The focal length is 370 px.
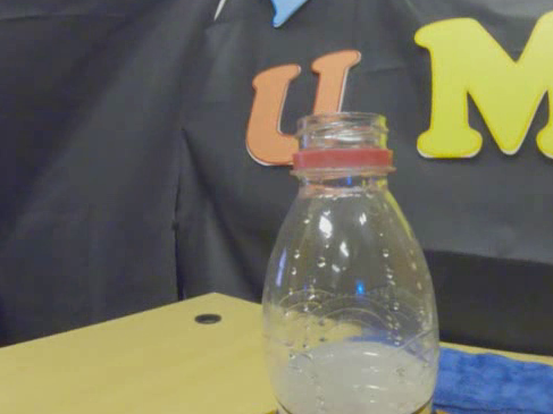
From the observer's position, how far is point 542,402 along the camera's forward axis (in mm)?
272

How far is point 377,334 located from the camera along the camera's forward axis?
0.10 meters

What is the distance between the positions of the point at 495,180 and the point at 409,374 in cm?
48.2

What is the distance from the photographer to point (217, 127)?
1036mm

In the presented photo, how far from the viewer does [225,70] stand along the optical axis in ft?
3.56

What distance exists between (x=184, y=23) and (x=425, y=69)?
3.360 ft

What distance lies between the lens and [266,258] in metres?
0.83

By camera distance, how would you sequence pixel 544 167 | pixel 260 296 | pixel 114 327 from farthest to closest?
pixel 260 296
pixel 114 327
pixel 544 167

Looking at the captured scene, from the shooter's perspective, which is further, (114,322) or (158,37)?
(158,37)

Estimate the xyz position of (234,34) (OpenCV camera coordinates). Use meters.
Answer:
(-0.176, -0.662, 1.105)

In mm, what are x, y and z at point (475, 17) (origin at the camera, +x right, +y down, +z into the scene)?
(326, -418, 512)

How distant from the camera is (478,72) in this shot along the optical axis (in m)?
0.50

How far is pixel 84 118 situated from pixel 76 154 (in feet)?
0.42

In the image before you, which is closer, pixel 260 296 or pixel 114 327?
pixel 114 327

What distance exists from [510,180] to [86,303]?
1119 millimetres

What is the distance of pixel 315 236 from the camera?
105 mm

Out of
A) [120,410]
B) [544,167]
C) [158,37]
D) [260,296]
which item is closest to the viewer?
[120,410]

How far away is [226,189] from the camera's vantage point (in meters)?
0.95

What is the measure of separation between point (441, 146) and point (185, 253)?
2.741 ft

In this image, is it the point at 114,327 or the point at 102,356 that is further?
the point at 114,327

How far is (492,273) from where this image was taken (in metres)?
0.46

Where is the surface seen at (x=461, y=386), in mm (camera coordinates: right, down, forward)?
(218, 247, 349)

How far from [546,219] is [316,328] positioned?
0.48m
